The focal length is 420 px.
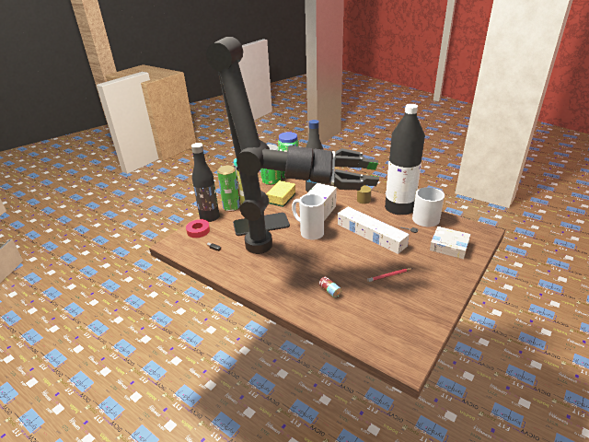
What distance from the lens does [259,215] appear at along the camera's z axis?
1041mm

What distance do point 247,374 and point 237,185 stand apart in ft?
2.371

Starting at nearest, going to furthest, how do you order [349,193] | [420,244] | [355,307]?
[355,307] < [420,244] < [349,193]

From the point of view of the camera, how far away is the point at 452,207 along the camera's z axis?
2.446 meters

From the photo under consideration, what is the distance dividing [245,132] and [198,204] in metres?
0.413

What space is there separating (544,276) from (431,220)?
111.2 cm

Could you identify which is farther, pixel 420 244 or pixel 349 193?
pixel 349 193

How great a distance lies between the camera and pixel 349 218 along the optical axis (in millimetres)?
1164

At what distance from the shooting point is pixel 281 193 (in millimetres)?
1293

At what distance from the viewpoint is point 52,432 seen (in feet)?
4.608

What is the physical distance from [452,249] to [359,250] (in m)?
0.231

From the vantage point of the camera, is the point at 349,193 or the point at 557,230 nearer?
the point at 349,193

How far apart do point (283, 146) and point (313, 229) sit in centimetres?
37.2

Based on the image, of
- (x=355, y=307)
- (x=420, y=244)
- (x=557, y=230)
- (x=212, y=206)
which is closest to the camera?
(x=355, y=307)

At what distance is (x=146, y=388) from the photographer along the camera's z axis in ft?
5.021

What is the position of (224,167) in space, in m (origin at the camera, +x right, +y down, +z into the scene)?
(-0.207, -0.158, 1.243)

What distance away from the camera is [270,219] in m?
1.230

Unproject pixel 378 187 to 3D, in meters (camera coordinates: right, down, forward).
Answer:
(0.533, -0.213, 2.673)

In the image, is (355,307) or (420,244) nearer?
(355,307)

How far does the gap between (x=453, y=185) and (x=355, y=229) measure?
172.5 centimetres

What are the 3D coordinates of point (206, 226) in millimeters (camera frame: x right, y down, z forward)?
(-249, 14, 1196)

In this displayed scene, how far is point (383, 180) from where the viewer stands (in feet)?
8.989

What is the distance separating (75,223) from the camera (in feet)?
8.073
